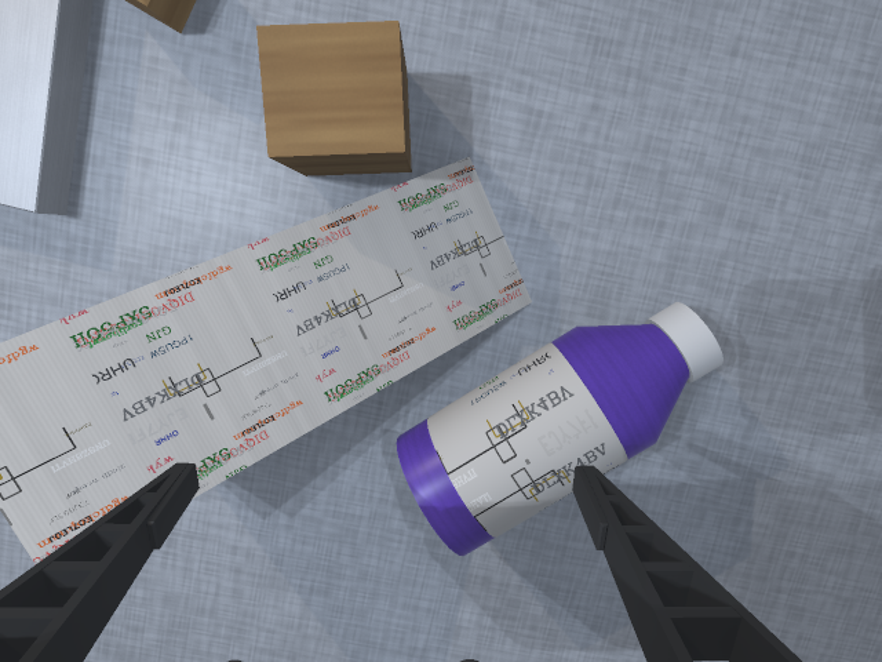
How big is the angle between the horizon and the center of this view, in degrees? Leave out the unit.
80
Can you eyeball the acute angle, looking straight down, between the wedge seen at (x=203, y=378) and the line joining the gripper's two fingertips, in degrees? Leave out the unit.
26
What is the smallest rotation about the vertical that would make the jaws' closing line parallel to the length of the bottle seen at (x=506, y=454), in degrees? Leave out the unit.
34
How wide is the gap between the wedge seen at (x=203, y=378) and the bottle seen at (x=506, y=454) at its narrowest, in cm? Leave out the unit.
1.9
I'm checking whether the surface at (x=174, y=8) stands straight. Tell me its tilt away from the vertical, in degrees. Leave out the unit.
0
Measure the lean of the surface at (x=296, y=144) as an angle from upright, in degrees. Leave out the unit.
90
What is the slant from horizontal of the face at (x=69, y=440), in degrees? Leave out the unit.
28
